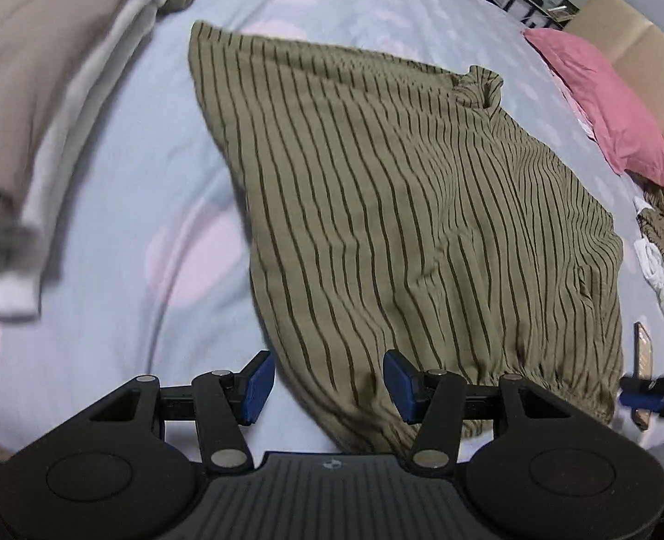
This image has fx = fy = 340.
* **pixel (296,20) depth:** 36 cm
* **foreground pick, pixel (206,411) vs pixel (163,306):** pixel (206,411)
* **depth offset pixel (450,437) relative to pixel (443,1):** -63 cm
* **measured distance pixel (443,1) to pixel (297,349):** 99 cm
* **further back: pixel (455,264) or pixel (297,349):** pixel (455,264)
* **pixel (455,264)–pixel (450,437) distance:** 18 cm
